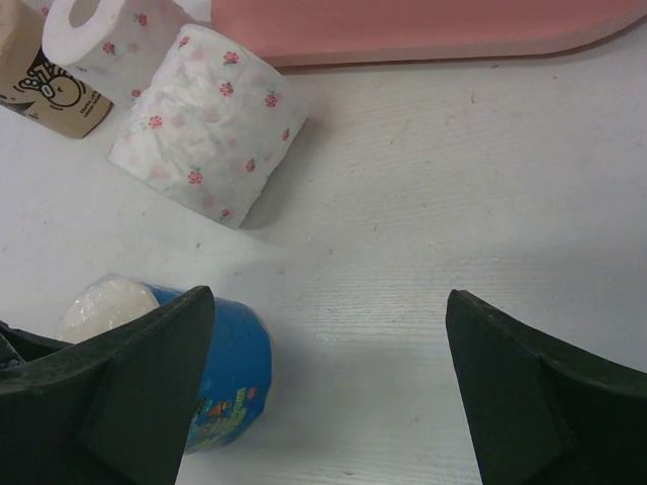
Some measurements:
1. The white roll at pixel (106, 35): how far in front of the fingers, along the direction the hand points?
262 mm
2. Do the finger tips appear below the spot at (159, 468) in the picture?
No
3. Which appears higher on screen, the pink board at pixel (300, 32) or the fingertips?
The pink board at pixel (300, 32)
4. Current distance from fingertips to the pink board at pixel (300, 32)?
294 mm
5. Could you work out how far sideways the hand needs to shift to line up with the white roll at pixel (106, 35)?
Left: 178 mm
